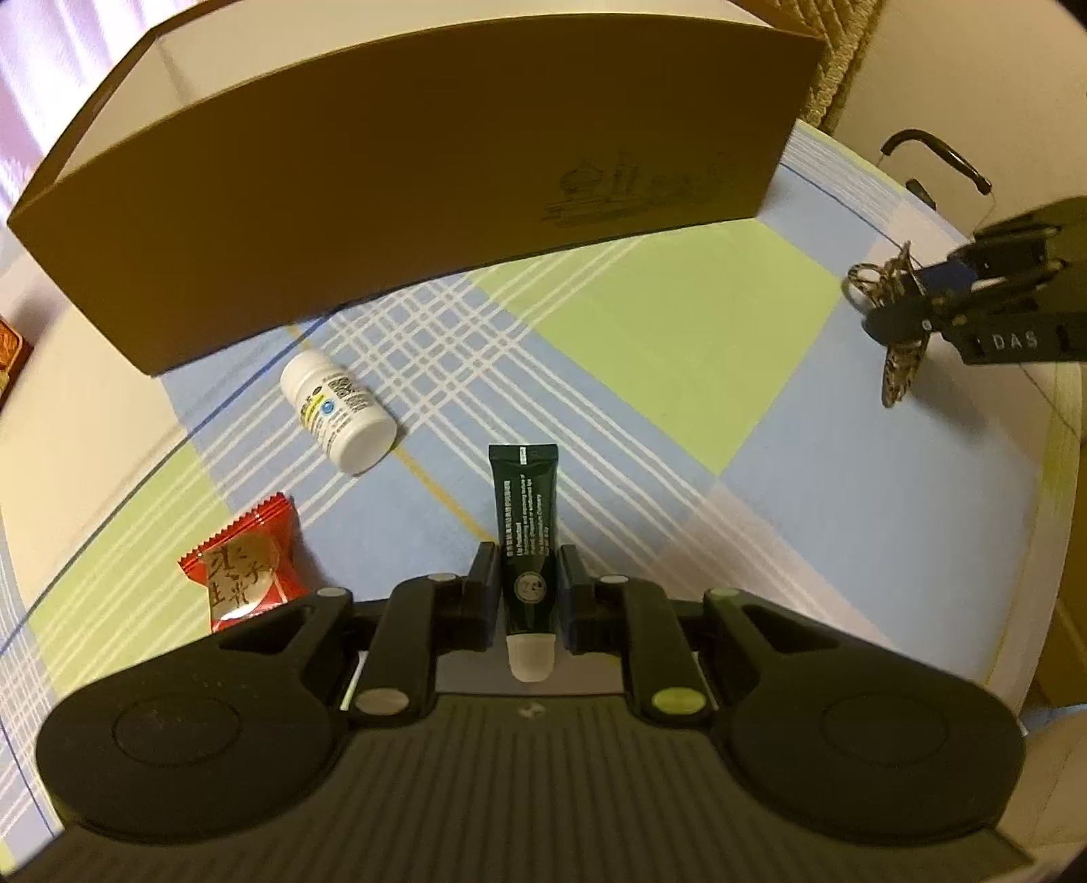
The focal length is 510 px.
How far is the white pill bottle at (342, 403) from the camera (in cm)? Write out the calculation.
Physical size ≈ 2.6 cm
Opposite edges: (309, 433), (364, 385)
Apparent size = sqrt((364 - 309)^2 + (433 - 385)^2) = 73 px
Depth = focal length * physical size / apparent size = 510 * 2.6 / 73 = 18.2 cm
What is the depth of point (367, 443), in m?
0.173
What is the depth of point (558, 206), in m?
0.206
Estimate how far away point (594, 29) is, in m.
0.129
